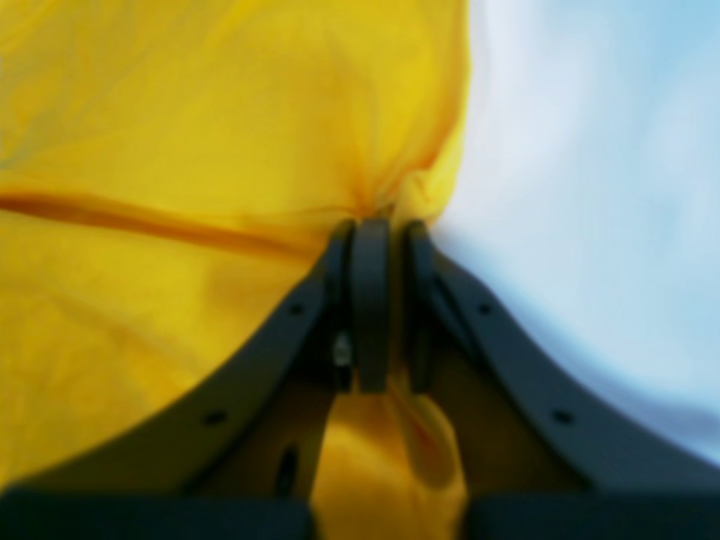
The distance between the lens and the surface at <485, 170> is 13.4 centimeters.
In camera coordinates, the shirt at pixel <211, 112> has a depth of 14.5 centimeters.
Looking at the surface at <160, 172> and the surface at <198, 406>, the camera sits closer to the surface at <198, 406>.
Comparing how far the surface at <80, 138> and the surface at <349, 193> are from the camera, the nearer is the surface at <349, 193>.
The actual distance between the shirt at pixel <211, 112> and the surface at <80, 138> is close to 5.2 centimeters.
A straight line from the surface at <124, 114> to the surface at <198, 406> would be 13.2 centimeters long.
From the surface at <160, 172> to the surface at <50, 236> it is 4.9 centimeters.
Relative to the camera, the surface at <50, 236> sits at a depth of 15.7 centimeters.
